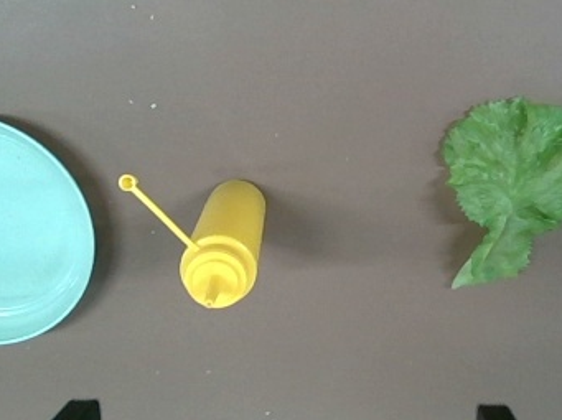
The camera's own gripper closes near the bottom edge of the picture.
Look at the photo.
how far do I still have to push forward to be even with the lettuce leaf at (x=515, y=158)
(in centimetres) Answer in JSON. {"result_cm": 35.3}
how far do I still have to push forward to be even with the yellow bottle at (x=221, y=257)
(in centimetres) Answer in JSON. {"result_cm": 22.3}
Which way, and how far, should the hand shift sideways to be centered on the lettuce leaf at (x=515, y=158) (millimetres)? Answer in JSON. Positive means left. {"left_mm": -157}
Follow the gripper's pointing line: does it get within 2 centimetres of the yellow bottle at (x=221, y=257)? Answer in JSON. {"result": false}
